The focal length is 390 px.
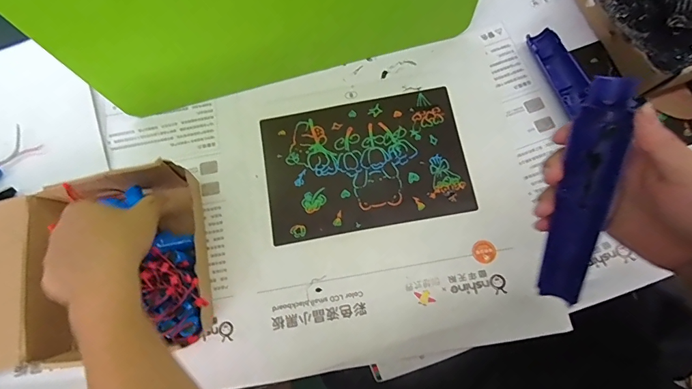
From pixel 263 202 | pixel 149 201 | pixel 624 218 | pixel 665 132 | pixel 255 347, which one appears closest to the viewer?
pixel 665 132

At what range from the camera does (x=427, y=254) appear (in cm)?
39.3

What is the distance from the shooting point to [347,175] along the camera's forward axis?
423 mm

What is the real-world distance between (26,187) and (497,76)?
0.535m

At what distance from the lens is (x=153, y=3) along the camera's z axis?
49.3 centimetres

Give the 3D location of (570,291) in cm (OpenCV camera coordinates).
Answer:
(17.5, 7.6, 30.6)

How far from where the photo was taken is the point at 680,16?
40.2 centimetres

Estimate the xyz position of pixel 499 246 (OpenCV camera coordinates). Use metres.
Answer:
(0.153, 0.051, 0.390)

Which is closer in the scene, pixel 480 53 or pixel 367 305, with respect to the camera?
pixel 367 305

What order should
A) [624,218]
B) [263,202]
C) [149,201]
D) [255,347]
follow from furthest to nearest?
1. [263,202]
2. [255,347]
3. [149,201]
4. [624,218]

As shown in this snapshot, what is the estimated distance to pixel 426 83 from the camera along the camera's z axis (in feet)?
1.453

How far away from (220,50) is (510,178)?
1.329ft

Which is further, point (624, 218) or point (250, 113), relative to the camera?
point (250, 113)

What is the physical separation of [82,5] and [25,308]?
34.6 centimetres

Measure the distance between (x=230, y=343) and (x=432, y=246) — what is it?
22.2 cm

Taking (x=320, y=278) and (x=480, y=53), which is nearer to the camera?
(x=320, y=278)

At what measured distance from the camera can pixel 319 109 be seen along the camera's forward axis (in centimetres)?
44.5

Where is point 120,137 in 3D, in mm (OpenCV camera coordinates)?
(-258, -65, 449)

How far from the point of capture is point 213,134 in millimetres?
445

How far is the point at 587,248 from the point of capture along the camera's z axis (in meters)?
0.297

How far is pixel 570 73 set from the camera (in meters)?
0.422

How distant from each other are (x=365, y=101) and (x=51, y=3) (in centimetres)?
37.6

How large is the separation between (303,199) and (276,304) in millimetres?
111
